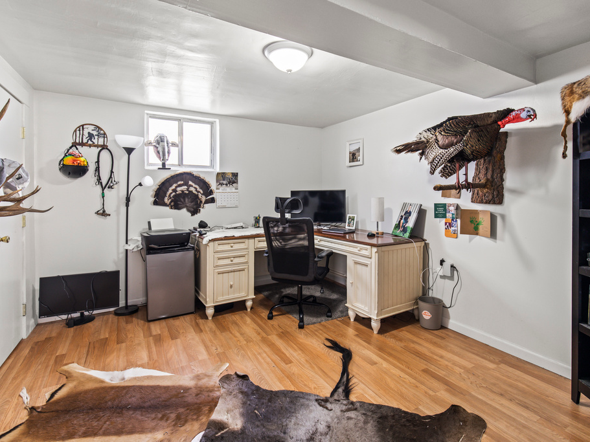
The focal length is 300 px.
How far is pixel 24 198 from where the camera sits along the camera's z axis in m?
1.41

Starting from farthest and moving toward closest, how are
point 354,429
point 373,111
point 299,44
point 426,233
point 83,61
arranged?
point 373,111, point 426,233, point 83,61, point 299,44, point 354,429

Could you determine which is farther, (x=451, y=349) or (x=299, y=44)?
(x=451, y=349)

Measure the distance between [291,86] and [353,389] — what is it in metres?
2.59

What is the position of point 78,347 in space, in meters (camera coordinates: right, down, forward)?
(-1.83, 1.07, 2.58)

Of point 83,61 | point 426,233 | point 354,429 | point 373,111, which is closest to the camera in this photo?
point 354,429

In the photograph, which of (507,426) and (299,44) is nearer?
(507,426)

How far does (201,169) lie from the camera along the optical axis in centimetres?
389

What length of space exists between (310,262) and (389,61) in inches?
71.0

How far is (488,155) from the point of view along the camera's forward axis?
246 centimetres

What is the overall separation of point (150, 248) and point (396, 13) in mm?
2889

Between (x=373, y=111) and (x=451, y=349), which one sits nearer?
(x=451, y=349)

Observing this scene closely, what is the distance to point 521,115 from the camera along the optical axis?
2069 millimetres

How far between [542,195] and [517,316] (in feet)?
3.17

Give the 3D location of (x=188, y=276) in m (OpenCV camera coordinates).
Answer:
(-1.13, 0.60, 3.24)

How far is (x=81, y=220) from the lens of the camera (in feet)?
10.8

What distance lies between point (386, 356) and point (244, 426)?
1.23 m

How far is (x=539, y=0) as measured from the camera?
1.52 m

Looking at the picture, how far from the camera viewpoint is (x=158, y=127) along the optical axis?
3.71 metres

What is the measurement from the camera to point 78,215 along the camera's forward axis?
327 cm

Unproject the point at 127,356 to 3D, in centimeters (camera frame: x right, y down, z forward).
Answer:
(-133, 108, 243)

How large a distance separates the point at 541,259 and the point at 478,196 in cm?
66

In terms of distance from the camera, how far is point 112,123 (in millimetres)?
3383
